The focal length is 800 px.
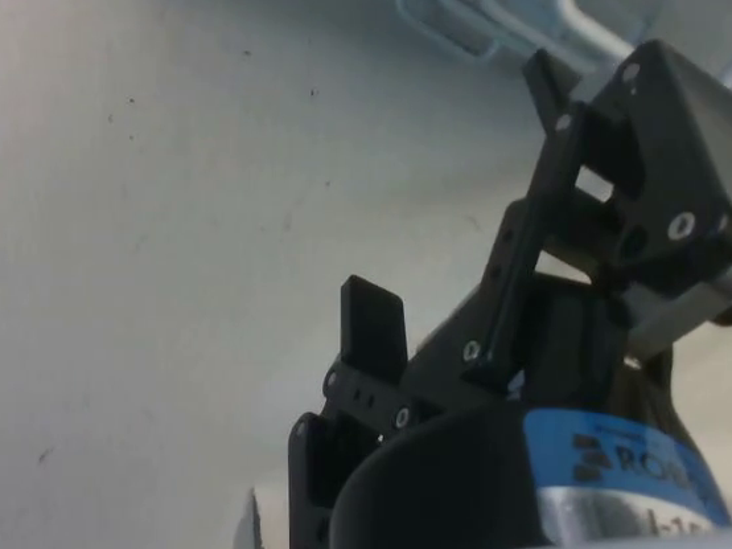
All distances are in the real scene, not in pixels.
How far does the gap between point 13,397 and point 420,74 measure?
0.355 meters

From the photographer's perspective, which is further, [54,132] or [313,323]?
[313,323]

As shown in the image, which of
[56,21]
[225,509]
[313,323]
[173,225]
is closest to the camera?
[56,21]

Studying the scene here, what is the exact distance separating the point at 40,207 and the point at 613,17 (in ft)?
1.207

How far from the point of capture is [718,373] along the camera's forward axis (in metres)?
0.635

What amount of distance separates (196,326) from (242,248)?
0.215 feet

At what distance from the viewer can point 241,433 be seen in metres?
0.591

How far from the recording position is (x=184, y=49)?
499 millimetres

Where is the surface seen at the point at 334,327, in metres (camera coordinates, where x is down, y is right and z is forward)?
(0.038, -0.022, 0.574)

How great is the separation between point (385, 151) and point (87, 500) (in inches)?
13.25

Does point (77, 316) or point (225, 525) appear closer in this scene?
point (77, 316)

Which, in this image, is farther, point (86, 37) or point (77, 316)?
point (77, 316)

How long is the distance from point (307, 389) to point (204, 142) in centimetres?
19.2

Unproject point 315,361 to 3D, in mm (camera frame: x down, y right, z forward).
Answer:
(63, -37, 580)

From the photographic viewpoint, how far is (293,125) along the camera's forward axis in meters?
0.523

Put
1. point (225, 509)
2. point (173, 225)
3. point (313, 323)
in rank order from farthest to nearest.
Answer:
1. point (225, 509)
2. point (313, 323)
3. point (173, 225)

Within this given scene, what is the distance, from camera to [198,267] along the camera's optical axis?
545 millimetres

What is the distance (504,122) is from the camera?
21.36 inches

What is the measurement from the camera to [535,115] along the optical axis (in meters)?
0.544

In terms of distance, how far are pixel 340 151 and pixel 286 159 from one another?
3.6cm

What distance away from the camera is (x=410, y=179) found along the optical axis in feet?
1.791

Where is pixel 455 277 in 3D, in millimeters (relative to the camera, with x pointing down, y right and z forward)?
(2, 64, 573)

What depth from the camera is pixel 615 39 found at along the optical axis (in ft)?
0.816
